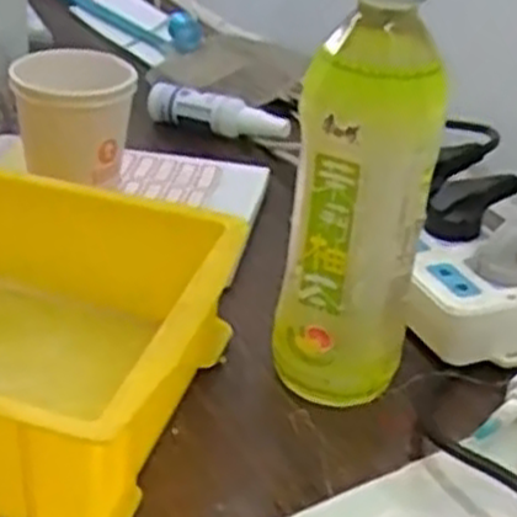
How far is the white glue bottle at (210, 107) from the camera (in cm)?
73.8
